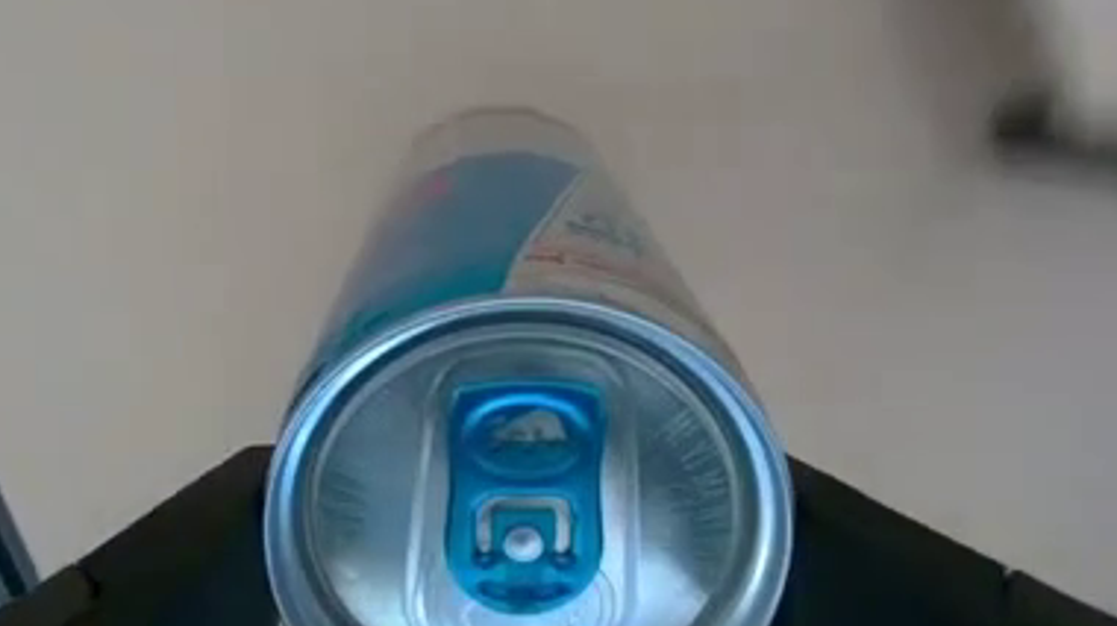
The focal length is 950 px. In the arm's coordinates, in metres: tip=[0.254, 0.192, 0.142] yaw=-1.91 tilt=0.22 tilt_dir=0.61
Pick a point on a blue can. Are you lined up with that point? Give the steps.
Blue can: at (533, 483)
Spot straight below the gripper: (521, 489)
Gap right in the image ≈ 0.002 m
Gap up in the image ≈ 0.008 m
Image right, in the arm's axes = (cos(yaw), sin(yaw)) = (cos(-1.91), sin(-1.91)) = (-0.333, -0.943)
Image up, in the arm's axes = (-sin(yaw), cos(yaw)) = (0.943, -0.333)
Move = gap right * image right + gap up * image up = 0.002 * (-0.333, -0.943) + 0.008 * (0.943, -0.333) = (0.007, -0.005) m
New position = tip + move = (0.254, 0.192) + (0.007, -0.005) = (0.261, 0.187) m
Length of the move = sqrt(0.007^2 + (-0.005)^2) = 0.009 m
Lined up (within 0.02 m)? 0.009 < 0.02, so yes
